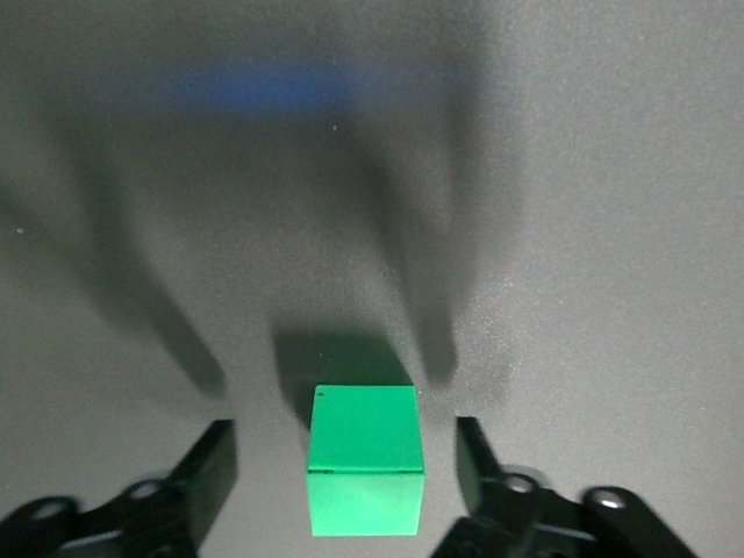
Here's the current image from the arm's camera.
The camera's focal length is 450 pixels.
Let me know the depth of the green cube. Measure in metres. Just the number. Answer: 0.130
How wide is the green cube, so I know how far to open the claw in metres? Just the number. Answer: 0.033
